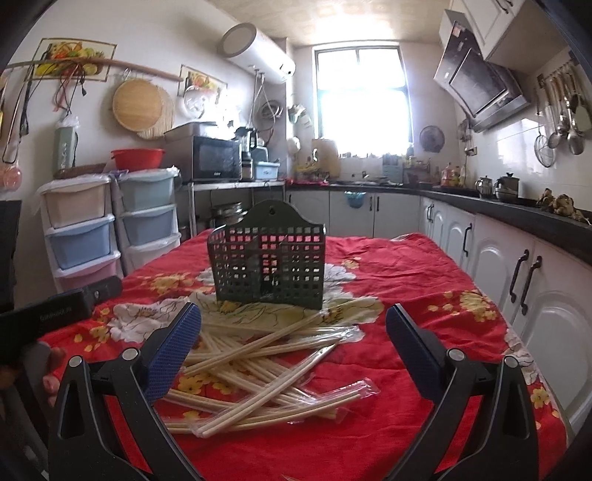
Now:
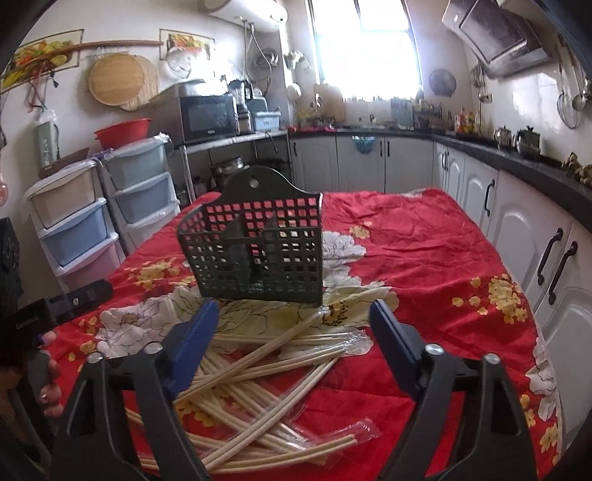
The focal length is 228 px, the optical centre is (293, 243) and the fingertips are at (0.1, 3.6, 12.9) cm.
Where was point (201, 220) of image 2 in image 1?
[224, 238]
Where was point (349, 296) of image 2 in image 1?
[344, 303]
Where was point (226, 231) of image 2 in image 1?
[247, 246]
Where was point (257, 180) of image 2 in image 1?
[274, 209]
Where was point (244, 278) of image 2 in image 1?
[256, 286]
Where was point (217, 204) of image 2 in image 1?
[238, 226]
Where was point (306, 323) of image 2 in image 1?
[310, 319]
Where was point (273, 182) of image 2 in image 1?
[287, 213]
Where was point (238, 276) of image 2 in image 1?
[253, 283]
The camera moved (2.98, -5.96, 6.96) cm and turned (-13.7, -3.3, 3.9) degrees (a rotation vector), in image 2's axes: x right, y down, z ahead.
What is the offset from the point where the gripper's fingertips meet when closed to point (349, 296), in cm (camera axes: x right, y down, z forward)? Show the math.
Same point in image 1: (344, 303)
Lens distortion: small
Without the rotation = (344, 303) rotated by (13.7, 3.3, -3.9) degrees = (358, 244)
Shift in y = 244 - 296 = -52 px
Pixels from centre = 244 - 243 = 1 px
Depth = (focal length * move down - pixels from centre * move ahead) / shift = (228 * (-5.96) - 1 * 6.96) / (-52) = (-1358.88 - 6.96) / (-52) = -1365.84 / (-52) = 26.3 cm
Right of the camera: about 6.7 cm
Down from the camera: about 6.4 cm
Offset = (right, down, depth) - fingertips = (6.7, 6.4, 26.3) - (0.1, 3.6, 12.9) = (6.6, 2.8, 13.4) cm
Between the fingers? no
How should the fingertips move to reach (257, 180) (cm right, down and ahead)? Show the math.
Same point in image 1: (274, 209)
Lens distortion: too large to triangulate
Depth by eye: about 28.7 cm
Right of the camera: about -4.8 cm
Down from the camera: about -8.3 cm
Offset = (right, down, depth) - fingertips = (-4.8, -8.3, 28.7) - (0.1, 3.6, 12.9) = (-4.9, -11.9, 15.8) cm
Between the fingers? no
